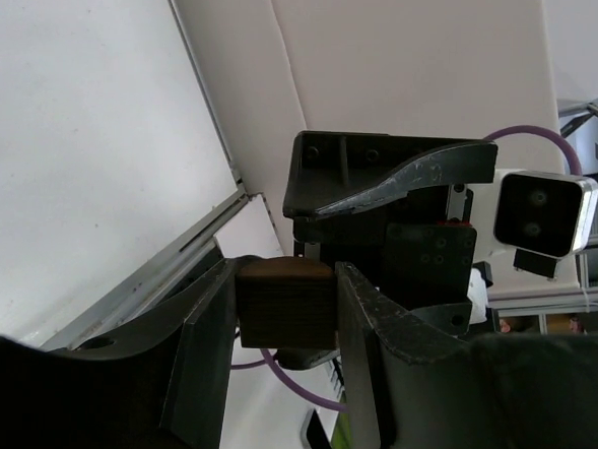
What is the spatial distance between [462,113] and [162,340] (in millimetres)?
677

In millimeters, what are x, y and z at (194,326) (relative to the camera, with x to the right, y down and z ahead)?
(-22, 22, 85)

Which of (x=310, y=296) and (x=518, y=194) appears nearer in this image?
(x=310, y=296)

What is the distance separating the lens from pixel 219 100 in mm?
742

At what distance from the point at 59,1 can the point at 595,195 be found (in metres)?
0.551

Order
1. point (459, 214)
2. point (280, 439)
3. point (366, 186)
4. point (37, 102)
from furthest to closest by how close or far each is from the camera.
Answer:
point (280, 439) → point (37, 102) → point (459, 214) → point (366, 186)

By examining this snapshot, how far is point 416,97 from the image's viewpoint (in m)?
0.657

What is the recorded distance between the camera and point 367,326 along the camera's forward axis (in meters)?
0.085

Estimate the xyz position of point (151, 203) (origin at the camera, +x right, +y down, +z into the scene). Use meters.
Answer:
(-0.200, -0.028, 0.540)

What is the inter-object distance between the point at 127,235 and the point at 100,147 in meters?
0.110

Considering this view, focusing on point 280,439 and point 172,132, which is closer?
point 172,132

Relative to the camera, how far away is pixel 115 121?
0.502 m

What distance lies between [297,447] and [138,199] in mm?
611

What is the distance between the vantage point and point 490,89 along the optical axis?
62.3cm

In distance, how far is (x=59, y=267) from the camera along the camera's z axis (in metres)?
0.407

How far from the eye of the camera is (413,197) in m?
0.227

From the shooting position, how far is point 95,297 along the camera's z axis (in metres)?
0.440

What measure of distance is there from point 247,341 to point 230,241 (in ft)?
1.823

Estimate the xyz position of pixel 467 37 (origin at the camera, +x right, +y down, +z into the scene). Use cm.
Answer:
(25.9, -28.8, 60.2)

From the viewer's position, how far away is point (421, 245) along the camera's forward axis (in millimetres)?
220

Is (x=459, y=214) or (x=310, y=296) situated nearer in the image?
(x=310, y=296)

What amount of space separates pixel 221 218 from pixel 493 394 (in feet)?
2.233

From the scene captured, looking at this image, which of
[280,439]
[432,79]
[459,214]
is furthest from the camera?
[280,439]
